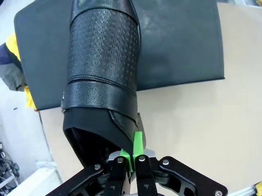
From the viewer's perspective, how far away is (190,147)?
347mm

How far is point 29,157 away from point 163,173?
7.004 ft

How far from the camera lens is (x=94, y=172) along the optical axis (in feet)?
0.308

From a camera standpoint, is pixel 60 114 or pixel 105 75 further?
pixel 60 114

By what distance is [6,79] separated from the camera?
0.630m

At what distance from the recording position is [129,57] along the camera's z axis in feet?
0.419

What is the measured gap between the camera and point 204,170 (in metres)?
0.350

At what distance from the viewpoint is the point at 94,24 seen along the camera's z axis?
0.378 ft

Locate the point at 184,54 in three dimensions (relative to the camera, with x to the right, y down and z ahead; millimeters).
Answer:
(97, -84, 252)

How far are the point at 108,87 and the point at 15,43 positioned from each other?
0.729 metres

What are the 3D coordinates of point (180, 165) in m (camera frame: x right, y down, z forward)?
(0.033, 0.045, 0.092)

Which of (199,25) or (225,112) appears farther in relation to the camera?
(225,112)

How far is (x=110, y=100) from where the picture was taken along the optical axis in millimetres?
113

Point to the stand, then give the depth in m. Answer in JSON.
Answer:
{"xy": [180, 49], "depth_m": 0.250}

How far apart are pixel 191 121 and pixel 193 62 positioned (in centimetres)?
15.1

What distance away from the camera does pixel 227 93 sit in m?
0.318

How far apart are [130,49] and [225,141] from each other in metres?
0.364
